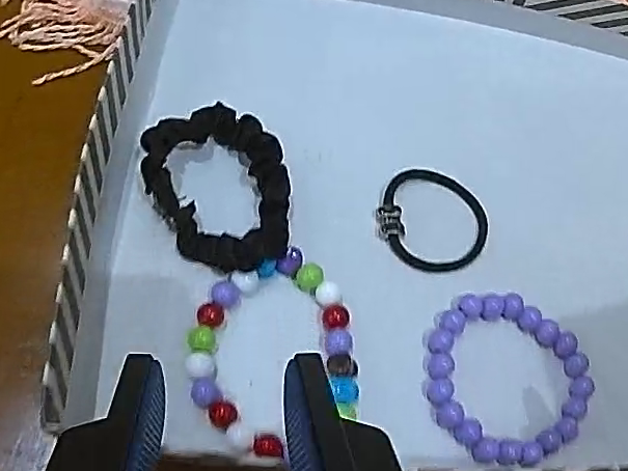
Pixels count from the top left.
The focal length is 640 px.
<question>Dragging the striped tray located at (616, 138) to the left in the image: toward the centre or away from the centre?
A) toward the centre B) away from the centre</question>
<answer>A</answer>
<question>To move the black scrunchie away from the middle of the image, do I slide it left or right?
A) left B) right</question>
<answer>A</answer>
